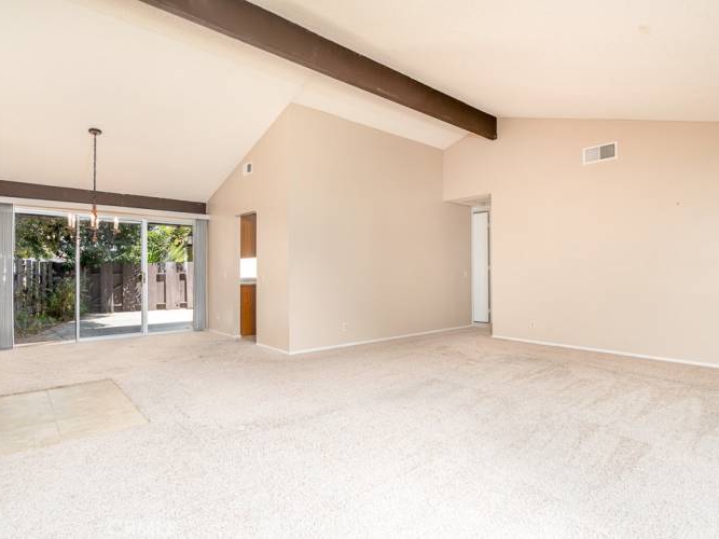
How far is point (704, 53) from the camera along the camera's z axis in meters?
3.19

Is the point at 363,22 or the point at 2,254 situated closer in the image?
the point at 363,22

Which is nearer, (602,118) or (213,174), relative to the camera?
(602,118)

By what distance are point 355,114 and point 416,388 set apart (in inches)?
155

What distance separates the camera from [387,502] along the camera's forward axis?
195 cm

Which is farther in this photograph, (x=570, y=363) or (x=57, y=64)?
(x=570, y=363)

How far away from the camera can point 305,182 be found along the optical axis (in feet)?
18.1

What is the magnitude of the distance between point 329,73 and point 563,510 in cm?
399

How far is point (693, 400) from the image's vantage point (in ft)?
11.5

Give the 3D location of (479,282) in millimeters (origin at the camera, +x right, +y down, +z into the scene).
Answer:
(2377, 266, 8234)

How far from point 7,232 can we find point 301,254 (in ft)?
14.1

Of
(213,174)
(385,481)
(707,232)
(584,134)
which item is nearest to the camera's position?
(385,481)

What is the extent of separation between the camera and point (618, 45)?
3385mm

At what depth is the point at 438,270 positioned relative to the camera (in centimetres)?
727

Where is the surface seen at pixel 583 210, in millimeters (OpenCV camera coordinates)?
(3092, -812, 5725)

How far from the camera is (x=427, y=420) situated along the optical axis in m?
3.01

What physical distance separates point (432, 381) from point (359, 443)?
1620 millimetres

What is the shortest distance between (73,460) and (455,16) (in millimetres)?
4144

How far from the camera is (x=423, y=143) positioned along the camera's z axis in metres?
7.07

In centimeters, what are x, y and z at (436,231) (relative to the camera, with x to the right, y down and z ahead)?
(134, -67, 727)

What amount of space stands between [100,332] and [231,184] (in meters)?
3.30

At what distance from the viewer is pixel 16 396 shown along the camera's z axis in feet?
12.2

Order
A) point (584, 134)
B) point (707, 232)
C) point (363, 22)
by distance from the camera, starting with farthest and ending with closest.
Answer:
point (584, 134) → point (707, 232) → point (363, 22)
